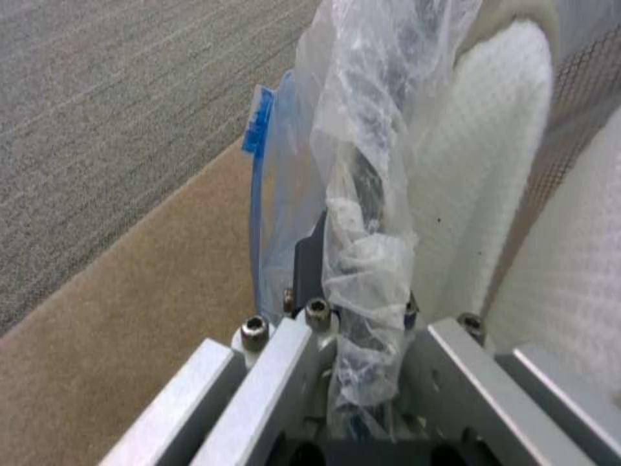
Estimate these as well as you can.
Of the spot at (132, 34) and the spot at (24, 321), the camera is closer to the spot at (24, 321).
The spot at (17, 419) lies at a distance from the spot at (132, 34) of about 55.3 cm.
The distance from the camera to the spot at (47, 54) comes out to 57.9 cm.
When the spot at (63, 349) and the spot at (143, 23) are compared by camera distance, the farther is the spot at (143, 23).
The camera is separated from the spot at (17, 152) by 47.5 cm.
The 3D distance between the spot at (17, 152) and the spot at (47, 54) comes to 19.3 cm.
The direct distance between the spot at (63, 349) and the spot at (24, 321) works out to 5.6 cm.
